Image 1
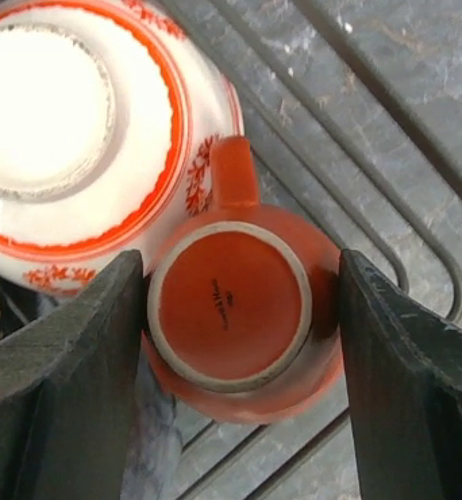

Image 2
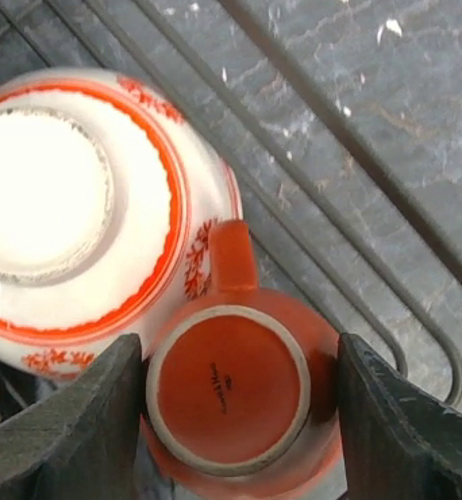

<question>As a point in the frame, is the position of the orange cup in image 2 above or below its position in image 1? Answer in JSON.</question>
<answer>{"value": "below"}</answer>
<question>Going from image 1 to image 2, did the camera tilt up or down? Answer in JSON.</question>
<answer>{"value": "up"}</answer>
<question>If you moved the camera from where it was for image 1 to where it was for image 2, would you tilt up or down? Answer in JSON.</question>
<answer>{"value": "up"}</answer>
